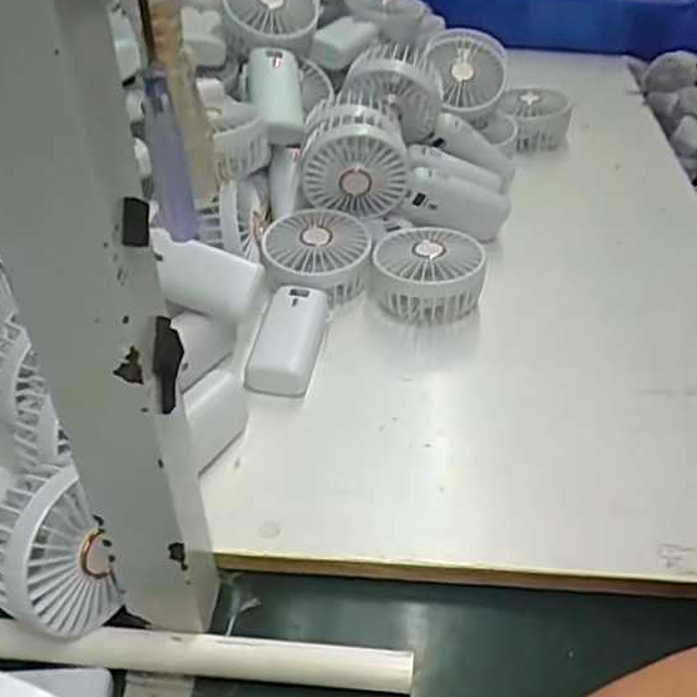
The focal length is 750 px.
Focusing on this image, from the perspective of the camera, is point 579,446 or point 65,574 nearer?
point 65,574

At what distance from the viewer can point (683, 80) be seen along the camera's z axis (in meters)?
1.48

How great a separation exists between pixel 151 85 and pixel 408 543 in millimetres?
302

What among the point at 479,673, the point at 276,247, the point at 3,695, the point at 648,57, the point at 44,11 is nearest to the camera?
the point at 44,11

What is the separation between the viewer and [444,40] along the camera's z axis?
737 millimetres

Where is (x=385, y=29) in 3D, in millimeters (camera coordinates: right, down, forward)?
(37, -318, 753)

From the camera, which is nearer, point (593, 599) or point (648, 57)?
point (593, 599)

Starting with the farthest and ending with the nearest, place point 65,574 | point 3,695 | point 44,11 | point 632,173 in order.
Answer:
1. point 632,173
2. point 65,574
3. point 3,695
4. point 44,11

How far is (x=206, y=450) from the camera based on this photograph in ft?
1.55

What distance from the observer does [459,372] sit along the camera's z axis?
1.794 ft

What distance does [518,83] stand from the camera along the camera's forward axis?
2.781ft

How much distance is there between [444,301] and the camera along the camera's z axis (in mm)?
577

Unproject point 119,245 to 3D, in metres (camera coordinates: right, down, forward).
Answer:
(-0.074, -0.033, 0.243)

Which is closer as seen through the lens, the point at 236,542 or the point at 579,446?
the point at 236,542

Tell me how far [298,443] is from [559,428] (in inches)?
6.88

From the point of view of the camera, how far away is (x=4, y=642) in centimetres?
39.7

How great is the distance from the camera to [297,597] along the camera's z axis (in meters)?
0.43

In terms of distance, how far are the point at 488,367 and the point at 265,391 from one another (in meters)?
0.16

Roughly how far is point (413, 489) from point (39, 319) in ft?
0.90

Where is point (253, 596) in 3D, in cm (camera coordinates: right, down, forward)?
(-5.4, 14.2, 43.2)

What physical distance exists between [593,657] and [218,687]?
0.668 feet

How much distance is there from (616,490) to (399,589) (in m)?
0.15

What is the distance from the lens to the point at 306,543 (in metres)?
0.44
